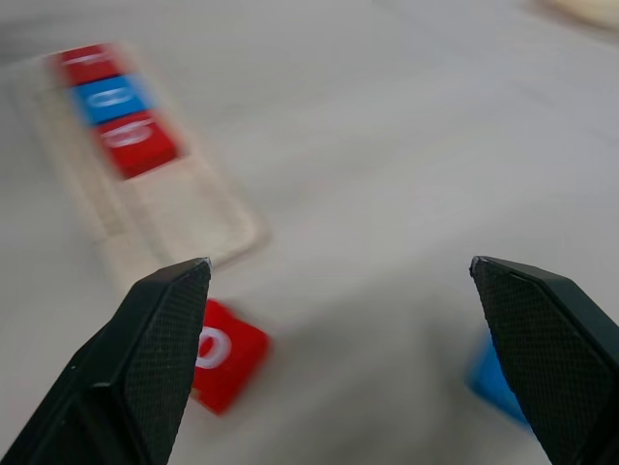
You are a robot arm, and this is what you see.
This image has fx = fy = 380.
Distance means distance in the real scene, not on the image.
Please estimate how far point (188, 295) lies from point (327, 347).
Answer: 2.6 inches
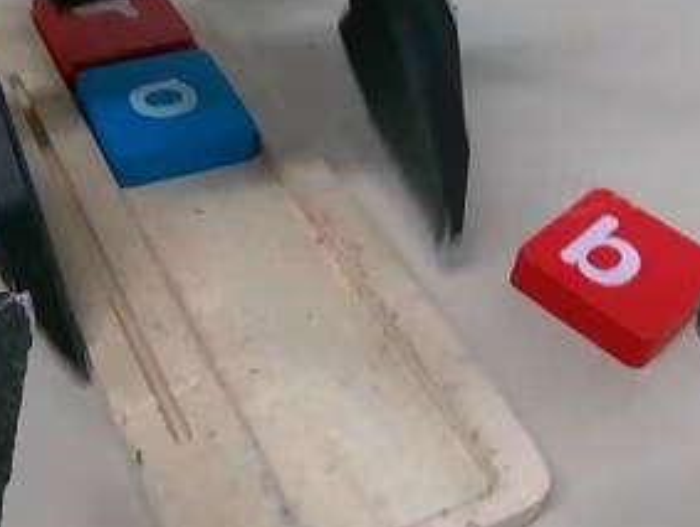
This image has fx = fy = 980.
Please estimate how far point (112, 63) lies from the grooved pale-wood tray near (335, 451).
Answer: 4.1 inches
